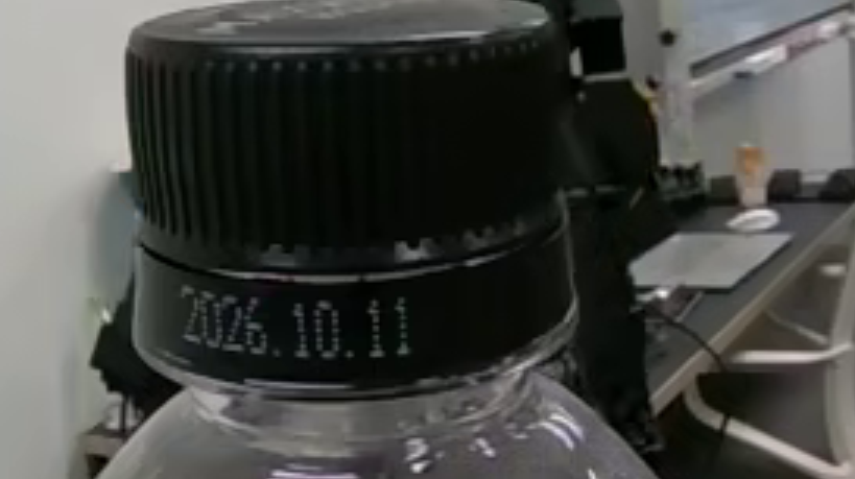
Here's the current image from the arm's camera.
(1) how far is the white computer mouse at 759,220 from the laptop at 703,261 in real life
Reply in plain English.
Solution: Taking depth into account, the laptop at 703,261 and the white computer mouse at 759,220 are 273 millimetres apart.
